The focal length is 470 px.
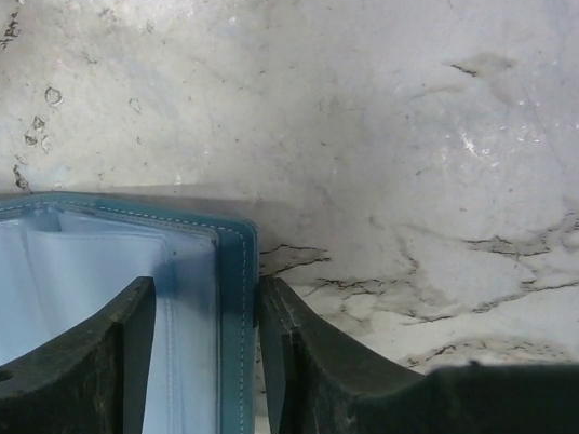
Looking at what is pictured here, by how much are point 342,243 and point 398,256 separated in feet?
0.056

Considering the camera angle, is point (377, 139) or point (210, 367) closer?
point (377, 139)

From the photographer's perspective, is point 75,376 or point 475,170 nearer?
point 75,376

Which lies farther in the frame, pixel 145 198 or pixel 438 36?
pixel 145 198

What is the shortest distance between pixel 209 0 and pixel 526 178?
97 millimetres

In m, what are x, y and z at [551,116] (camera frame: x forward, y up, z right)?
(0.126, 0.025, 0.065)

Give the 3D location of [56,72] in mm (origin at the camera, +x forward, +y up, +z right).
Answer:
(138, 45, -72)

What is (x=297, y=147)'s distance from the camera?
0.138m

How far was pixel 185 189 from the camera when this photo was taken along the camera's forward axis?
149mm

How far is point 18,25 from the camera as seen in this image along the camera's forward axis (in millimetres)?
133

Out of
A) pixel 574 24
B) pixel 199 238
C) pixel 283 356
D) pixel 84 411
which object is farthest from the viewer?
pixel 199 238

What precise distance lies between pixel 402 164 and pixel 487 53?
0.034m

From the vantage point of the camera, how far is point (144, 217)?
14.8 cm

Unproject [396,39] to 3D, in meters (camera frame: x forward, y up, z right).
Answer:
(0.123, 0.045, 0.026)

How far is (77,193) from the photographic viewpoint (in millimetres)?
155

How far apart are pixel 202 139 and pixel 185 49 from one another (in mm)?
26

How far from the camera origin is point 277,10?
0.123 metres

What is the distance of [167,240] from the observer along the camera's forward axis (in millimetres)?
142

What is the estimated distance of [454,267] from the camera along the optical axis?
14.7cm

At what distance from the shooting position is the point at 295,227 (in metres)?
0.149

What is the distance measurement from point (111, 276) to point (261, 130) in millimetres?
69

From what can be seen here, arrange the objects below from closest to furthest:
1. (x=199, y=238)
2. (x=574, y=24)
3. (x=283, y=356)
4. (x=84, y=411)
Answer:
1. (x=84, y=411)
2. (x=283, y=356)
3. (x=574, y=24)
4. (x=199, y=238)
